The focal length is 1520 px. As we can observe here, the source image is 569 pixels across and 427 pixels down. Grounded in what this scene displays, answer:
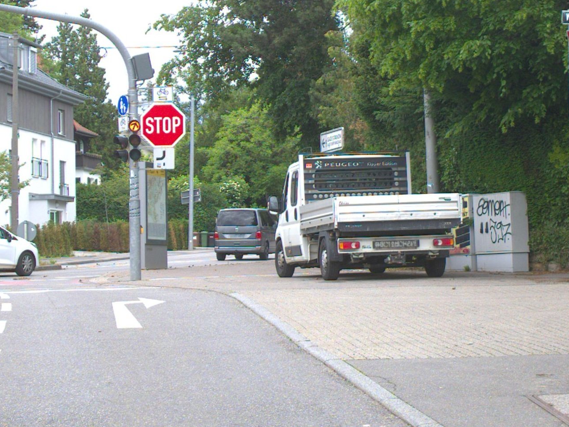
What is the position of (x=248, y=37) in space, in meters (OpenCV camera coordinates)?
(-0.92, -4.48, 38.84)

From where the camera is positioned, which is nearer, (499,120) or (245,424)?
(245,424)

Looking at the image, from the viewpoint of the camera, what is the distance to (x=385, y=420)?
944cm

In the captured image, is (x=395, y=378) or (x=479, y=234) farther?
(x=479, y=234)

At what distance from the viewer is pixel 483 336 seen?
45.0ft

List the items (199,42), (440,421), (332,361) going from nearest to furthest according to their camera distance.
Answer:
(440,421) → (332,361) → (199,42)

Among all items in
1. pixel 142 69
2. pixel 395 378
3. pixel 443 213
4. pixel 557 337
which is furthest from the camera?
pixel 142 69

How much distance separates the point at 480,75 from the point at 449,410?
17707mm

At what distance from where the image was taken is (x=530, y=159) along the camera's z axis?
88.7ft

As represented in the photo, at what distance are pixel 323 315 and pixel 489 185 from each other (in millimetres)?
12884

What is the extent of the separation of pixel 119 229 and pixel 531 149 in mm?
52722

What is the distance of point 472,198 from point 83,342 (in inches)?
473

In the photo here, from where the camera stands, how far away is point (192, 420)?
9.23 m

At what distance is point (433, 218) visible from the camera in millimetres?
24408

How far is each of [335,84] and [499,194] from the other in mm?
9608

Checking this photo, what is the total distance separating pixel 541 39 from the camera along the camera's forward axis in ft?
84.6

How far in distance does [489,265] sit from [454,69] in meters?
4.32

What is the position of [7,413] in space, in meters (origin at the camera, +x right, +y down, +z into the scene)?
(-1.73, 1.24, 9.51)

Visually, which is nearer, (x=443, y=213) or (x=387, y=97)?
(x=443, y=213)

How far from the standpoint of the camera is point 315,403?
10011 mm

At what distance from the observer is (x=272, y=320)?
15641mm

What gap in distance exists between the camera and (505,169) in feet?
90.5

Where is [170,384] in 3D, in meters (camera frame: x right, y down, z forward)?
(-0.81, 1.22, 10.91)
